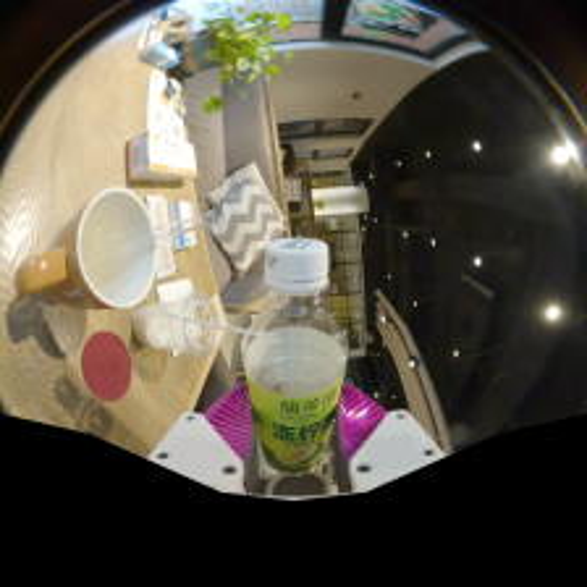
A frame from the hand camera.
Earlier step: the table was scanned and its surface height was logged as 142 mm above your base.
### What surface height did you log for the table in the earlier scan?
The table's surface height was logged as 142 mm above the base.

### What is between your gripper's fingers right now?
A bottle with a green label

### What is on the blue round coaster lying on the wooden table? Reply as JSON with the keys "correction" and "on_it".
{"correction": "The round coaster is red, not blue", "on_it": "no cup or other object"}

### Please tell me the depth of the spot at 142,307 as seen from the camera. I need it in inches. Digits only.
11.4

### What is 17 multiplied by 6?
17 multiplied by 6 is 102.

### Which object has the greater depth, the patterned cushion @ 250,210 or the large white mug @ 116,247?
patterned cushion

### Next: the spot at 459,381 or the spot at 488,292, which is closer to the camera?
spot at 488,292

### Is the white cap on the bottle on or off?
On

